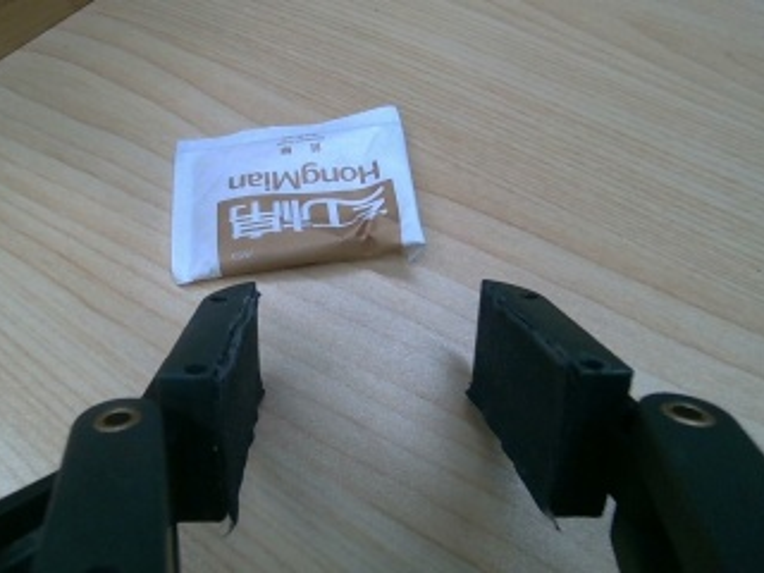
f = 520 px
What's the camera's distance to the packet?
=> Around 5.0 inches.
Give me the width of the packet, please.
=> Around 2.4 inches.
